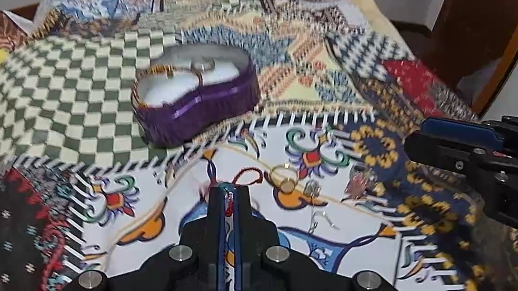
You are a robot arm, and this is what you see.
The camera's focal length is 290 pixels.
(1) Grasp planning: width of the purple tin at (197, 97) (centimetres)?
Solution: Around 9.8 centimetres.
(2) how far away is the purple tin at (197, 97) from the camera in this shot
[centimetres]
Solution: Around 20.9 centimetres.
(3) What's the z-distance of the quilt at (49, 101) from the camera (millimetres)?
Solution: Around 237 millimetres.
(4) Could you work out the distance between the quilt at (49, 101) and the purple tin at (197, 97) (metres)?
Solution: Around 0.148 metres.
